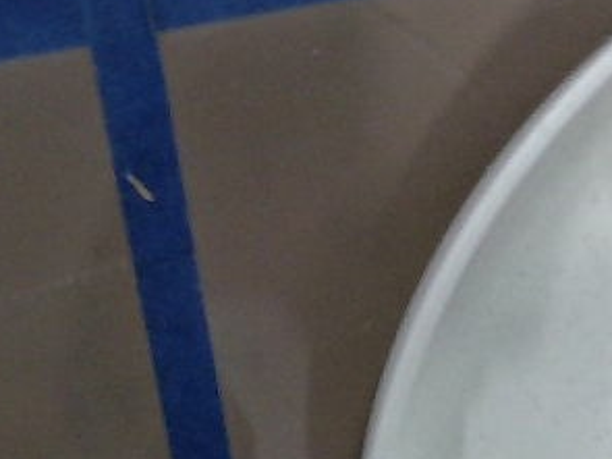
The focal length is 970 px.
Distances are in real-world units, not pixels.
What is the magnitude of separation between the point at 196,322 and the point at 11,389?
0.03 meters

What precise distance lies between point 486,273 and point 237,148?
0.166 ft

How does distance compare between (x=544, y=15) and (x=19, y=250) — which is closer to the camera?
(x=19, y=250)

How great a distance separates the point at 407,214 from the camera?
179 mm

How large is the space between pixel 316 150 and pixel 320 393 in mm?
46

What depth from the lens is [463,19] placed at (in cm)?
17.2

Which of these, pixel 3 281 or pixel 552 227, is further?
pixel 552 227

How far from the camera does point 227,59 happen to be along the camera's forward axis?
0.525 ft

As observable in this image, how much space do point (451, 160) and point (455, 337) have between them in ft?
0.11

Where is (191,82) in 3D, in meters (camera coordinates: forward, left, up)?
(0.159, 0.019, 0.024)

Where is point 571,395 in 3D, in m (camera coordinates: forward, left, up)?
(0.192, -0.053, -0.033)

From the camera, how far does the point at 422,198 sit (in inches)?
7.04

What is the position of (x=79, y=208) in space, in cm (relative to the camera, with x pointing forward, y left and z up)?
(15.8, 3.7, 0.3)

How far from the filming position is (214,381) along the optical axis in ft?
0.57

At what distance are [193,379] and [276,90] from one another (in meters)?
0.05

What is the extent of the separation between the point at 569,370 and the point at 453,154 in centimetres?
5.0

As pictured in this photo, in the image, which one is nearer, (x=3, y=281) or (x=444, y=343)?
(x=3, y=281)

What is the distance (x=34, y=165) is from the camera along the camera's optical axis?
0.15 m

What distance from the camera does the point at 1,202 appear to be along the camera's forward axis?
15.3 cm

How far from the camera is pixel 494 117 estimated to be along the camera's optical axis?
0.18 metres

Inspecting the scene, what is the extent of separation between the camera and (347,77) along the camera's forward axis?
168 millimetres
